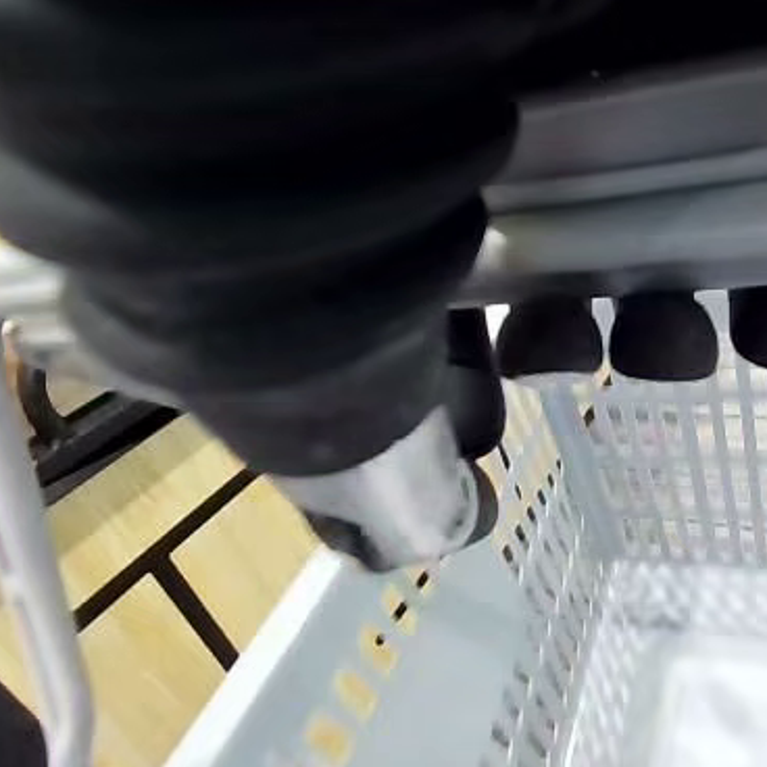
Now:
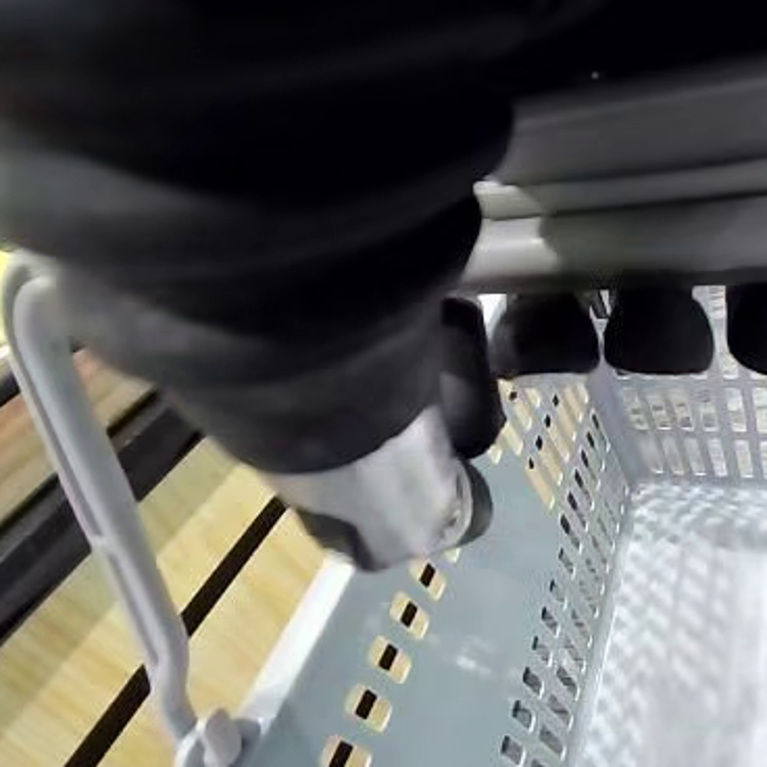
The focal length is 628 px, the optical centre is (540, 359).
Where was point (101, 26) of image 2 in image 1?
on the gripper
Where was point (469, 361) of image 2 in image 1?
on the gripper
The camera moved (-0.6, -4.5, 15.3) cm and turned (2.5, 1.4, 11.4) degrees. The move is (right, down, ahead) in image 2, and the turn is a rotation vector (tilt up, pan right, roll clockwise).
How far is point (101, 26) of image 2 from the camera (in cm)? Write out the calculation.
In image 1: it moves with the camera, so can't triangulate
Depth by eye ≈ 4.0 cm
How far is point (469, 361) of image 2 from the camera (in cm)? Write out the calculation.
In image 1: it moves with the camera, so can't triangulate
Depth by eye ≈ 10.3 cm
